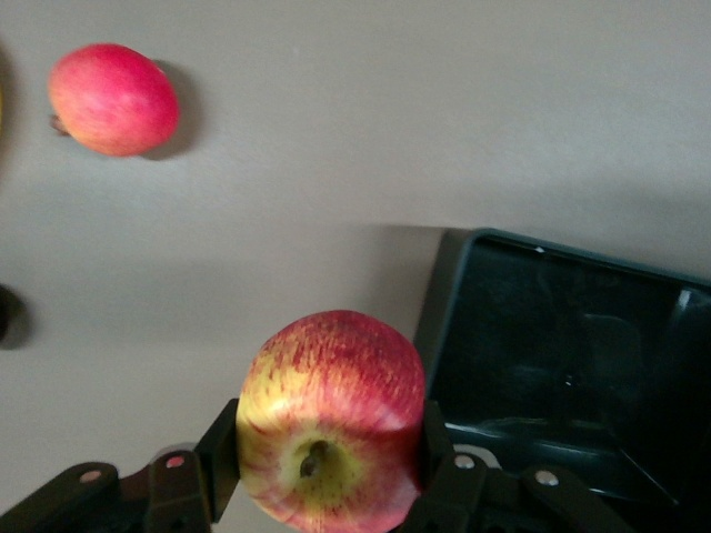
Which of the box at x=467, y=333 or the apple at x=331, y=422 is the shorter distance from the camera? apple
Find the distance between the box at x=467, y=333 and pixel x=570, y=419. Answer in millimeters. 134
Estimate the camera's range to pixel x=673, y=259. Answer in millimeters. 377
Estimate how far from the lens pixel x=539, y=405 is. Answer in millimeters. 399
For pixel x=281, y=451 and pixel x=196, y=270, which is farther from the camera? pixel x=196, y=270
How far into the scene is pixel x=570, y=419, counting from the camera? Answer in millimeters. 403
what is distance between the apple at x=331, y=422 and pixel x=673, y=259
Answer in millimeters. 385
